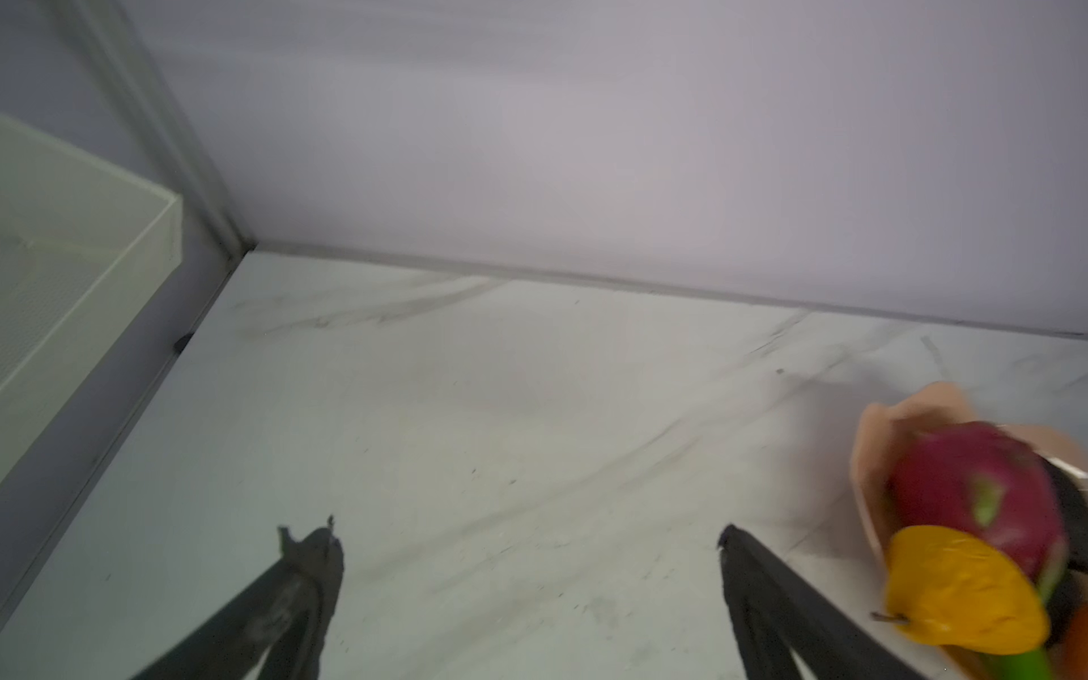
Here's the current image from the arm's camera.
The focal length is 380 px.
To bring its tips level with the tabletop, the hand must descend 24 centimeters.
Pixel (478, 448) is 0 centimeters above the tabletop.
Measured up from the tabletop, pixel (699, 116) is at 20 centimeters.
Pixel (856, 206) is 14 centimeters above the tabletop.
